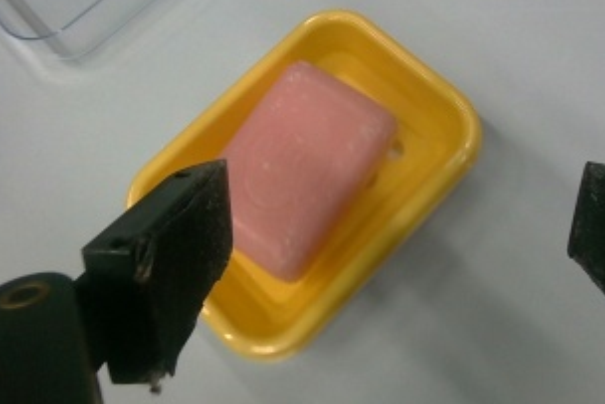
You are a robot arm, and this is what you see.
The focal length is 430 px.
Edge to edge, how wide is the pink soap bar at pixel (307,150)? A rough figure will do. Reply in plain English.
roughly 5 cm

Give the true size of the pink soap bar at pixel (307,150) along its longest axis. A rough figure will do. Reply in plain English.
close to 8 cm

